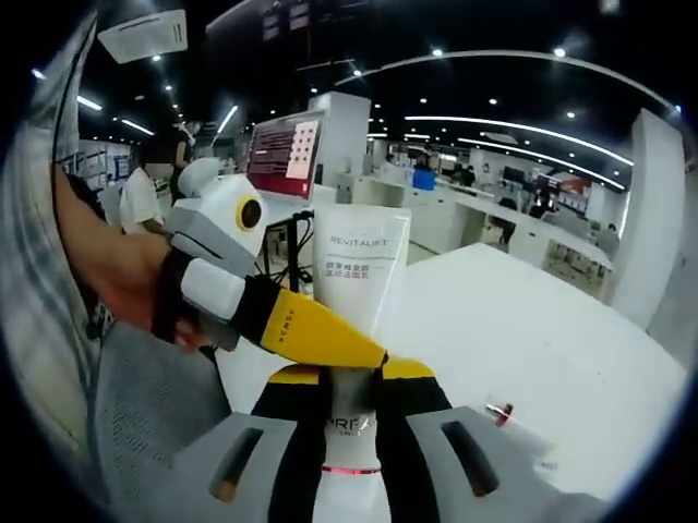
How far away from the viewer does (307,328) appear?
8.6cm

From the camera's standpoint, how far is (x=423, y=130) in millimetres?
4997

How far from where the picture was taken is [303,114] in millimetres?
497

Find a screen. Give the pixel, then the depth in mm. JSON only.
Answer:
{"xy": [286, 153], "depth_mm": 546}

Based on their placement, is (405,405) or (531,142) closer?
(405,405)

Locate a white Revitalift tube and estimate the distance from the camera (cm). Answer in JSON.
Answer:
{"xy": [360, 267], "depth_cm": 9.9}

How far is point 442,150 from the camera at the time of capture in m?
5.039

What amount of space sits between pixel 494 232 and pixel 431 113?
3.443 meters

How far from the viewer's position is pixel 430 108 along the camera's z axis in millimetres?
4312

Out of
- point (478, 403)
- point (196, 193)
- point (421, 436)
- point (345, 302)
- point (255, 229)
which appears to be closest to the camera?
point (421, 436)

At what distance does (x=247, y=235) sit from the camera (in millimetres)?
160

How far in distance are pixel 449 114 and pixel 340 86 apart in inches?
101.15

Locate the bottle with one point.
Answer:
(507, 420)

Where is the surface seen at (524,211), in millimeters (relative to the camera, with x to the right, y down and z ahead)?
(2658, -701, 2763)

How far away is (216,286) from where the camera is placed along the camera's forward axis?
9.0cm

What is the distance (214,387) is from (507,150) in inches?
245.70

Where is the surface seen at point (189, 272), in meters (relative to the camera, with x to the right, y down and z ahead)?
(-0.077, 0.007, 0.090)

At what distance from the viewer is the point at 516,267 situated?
780mm

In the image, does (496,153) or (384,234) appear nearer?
(384,234)

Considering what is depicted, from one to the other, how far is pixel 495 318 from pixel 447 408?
21.02 inches
